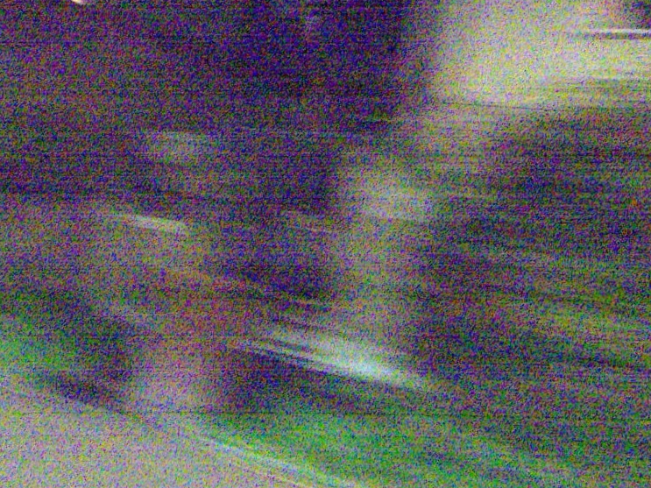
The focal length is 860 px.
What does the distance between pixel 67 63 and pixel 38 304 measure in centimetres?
261

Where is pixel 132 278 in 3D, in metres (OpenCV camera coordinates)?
(-1.76, 0.30, 7.76)

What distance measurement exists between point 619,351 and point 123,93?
19.0ft

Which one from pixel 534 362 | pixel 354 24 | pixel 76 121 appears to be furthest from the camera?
pixel 354 24

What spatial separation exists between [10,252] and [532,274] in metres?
5.57

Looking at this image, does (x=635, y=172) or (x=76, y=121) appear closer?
(x=635, y=172)

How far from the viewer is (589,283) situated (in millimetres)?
4789

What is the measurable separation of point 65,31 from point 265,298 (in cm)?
371

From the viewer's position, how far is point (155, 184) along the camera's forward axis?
859cm

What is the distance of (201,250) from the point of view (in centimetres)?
792

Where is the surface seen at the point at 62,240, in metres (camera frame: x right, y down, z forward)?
(-2.64, -0.02, 8.40)

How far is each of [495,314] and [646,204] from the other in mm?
1007

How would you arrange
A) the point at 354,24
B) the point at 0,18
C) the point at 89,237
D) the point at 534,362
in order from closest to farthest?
the point at 534,362
the point at 89,237
the point at 0,18
the point at 354,24

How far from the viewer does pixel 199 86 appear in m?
9.83

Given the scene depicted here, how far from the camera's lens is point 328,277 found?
8897 mm

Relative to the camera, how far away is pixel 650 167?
5.13 metres

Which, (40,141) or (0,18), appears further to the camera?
(0,18)

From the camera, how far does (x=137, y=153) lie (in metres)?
8.36

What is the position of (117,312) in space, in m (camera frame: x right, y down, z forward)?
(-1.91, 0.61, 7.80)

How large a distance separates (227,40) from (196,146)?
1223cm

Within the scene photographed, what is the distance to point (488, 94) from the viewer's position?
893 centimetres

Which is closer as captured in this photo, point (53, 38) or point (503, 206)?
point (503, 206)

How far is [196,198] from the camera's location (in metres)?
8.39
